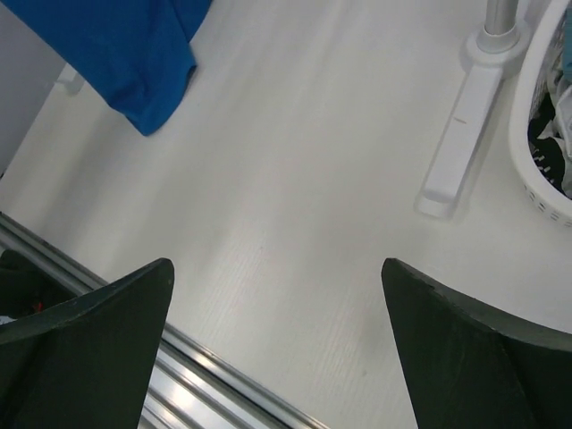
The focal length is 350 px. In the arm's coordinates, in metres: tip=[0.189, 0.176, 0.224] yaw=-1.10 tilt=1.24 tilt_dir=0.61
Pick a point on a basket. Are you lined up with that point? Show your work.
Basket: pixel (555, 206)
Spot straight below the gripper: (360, 307)
Error right in the image ~ 0.147 m
Error up in the image ~ 0.053 m
Image right, in the arm's axes = (cos(yaw), sin(yaw)) = (cos(-1.10), sin(-1.10)) = (0.454, -0.891)
Image up, in the arm's axes = (-sin(yaw), cos(yaw)) = (0.891, 0.454)
Move = error right * image right + error up * image up = 0.147 * (0.454, -0.891) + 0.053 * (0.891, 0.454) = (0.114, -0.107) m
Goal = tip + move = (0.189, 0.176) + (0.114, -0.107) = (0.303, 0.069) m
Distance to move = sqrt(0.114**2 + (-0.107)**2) = 0.156 m
Lined up (within 0.02 m)? 0.156 >= 0.02, so no
